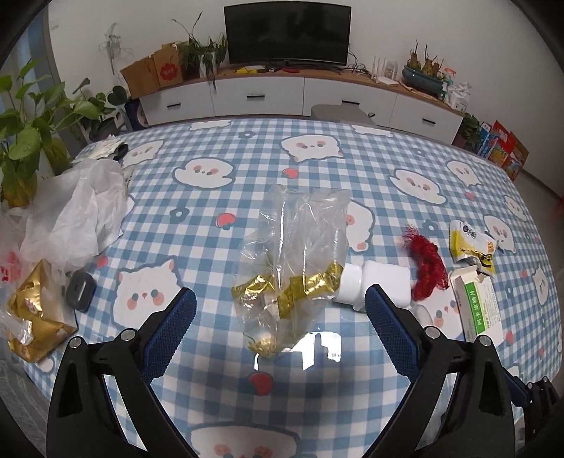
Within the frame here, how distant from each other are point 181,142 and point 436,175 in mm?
488

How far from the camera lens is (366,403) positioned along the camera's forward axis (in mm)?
139

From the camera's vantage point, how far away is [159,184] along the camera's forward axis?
0.980 ft

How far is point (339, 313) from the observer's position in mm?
192

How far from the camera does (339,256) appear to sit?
0.135 metres

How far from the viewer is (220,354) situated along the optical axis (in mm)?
170

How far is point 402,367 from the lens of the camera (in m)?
0.065

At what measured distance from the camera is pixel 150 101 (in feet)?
3.616

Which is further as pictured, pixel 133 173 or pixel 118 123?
pixel 118 123

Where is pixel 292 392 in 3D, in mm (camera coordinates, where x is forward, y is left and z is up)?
(150, -11, -140)

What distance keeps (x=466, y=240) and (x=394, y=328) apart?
0.863 ft

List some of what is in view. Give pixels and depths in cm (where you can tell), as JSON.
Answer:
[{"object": "gold wrapper", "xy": [35, 313]}, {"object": "checked tablecloth", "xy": [317, 165], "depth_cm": 31.3}, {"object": "bottle", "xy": [388, 279], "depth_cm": 16.7}, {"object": "crumpled white plastic bag", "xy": [77, 211]}, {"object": "TV cabinet", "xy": [282, 94], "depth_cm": 109.6}]

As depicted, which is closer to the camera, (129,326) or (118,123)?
(129,326)

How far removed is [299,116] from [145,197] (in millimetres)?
1183

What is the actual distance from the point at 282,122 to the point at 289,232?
1.091 feet

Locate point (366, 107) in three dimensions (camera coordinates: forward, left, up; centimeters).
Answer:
(108.7, -52.6, 75.4)

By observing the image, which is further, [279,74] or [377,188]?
[279,74]

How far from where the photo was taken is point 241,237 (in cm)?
24.1
